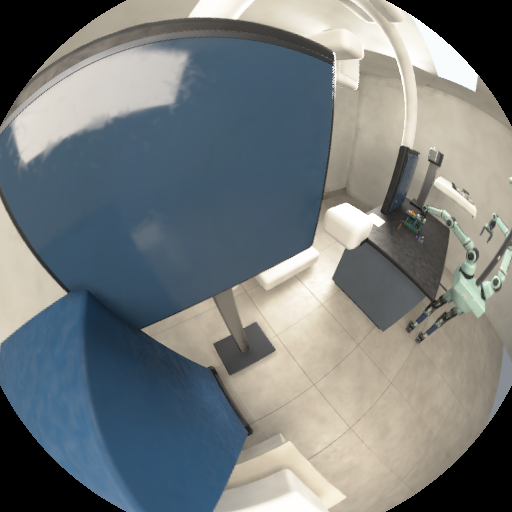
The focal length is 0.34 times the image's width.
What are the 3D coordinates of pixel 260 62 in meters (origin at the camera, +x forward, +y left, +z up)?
(0.168, -0.008, 0.346)

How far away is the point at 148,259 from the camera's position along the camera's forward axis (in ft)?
1.047

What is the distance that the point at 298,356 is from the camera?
1246mm

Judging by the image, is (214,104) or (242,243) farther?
(242,243)

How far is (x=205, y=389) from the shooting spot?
697 mm

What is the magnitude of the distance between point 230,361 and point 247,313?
0.485m

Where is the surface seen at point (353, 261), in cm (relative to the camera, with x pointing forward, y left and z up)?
(134.2, -84.9, -4.8)

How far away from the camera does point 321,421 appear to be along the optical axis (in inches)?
32.37

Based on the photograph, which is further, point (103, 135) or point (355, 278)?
point (355, 278)

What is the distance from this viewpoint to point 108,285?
0.288 m

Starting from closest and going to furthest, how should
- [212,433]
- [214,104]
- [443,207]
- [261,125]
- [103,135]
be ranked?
[103,135] → [214,104] → [261,125] → [212,433] → [443,207]

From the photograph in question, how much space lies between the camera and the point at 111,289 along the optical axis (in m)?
0.298

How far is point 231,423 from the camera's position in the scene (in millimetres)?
638

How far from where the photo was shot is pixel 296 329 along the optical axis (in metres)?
1.422

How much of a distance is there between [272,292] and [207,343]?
803 mm

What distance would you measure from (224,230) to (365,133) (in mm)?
3560

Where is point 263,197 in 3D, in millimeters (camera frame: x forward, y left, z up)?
(385, -17, 135)

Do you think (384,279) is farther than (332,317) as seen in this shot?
No

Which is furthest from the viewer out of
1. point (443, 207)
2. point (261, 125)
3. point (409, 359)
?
point (443, 207)

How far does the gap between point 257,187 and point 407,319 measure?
2.109 metres

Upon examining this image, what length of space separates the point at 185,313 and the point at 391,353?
2.081 metres

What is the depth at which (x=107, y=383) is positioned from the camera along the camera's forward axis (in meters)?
0.172

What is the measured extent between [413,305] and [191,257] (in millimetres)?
1463
